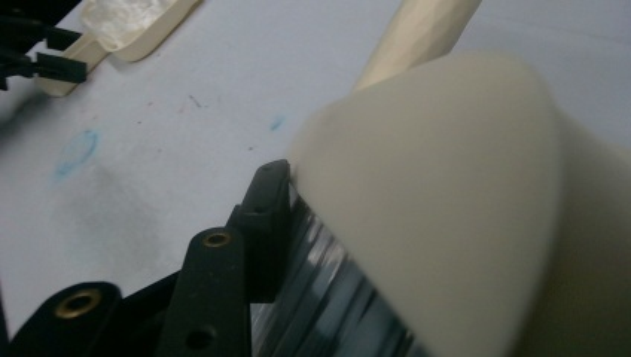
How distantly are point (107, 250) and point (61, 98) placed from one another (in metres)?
0.232

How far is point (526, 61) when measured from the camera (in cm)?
16.1

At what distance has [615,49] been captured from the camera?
0.481ft

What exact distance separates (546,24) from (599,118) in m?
0.061

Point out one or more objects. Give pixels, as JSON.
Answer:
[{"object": "cream brush", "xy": [432, 194]}]

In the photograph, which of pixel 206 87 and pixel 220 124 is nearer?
pixel 220 124

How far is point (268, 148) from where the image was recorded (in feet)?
0.661

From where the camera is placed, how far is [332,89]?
20.2 centimetres

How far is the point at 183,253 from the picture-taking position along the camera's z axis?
19.2 cm

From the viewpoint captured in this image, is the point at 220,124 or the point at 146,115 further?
the point at 146,115

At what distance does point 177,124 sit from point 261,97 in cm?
7.4

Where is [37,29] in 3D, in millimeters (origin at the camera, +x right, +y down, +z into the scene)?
(-290, -157, 337)

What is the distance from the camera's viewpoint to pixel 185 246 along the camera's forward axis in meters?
0.193

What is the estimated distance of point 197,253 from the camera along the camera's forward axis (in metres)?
0.064

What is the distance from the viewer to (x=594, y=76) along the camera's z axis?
0.476 ft

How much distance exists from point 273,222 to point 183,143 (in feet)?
0.603

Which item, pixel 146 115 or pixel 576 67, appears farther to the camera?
pixel 146 115

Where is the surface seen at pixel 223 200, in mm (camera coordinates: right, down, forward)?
(-55, 13, 197)
